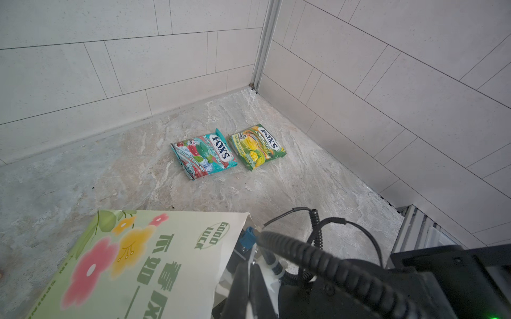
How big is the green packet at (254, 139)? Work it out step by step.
Physical size ≈ 12.2 cm
Endpoints: (249, 127), (265, 162)
Apparent size = √((265 − 249)² + (162 − 127)²) = 38 px
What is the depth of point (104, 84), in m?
0.441
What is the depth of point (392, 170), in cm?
58.3
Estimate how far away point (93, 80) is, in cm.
42.1
